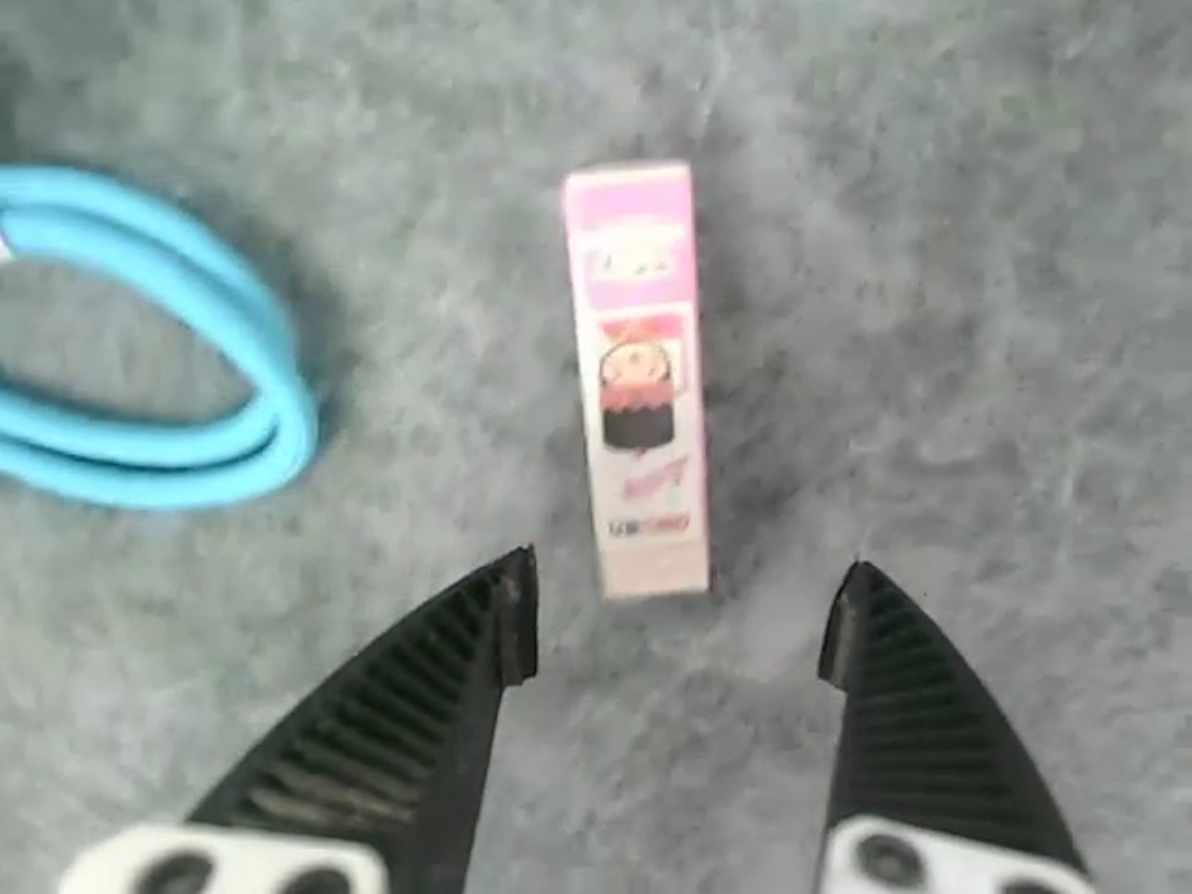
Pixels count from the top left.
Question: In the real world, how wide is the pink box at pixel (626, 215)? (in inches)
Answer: 0.6 inches

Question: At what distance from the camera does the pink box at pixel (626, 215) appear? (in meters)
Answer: 0.108 meters

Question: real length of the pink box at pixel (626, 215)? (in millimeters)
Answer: 62 millimeters

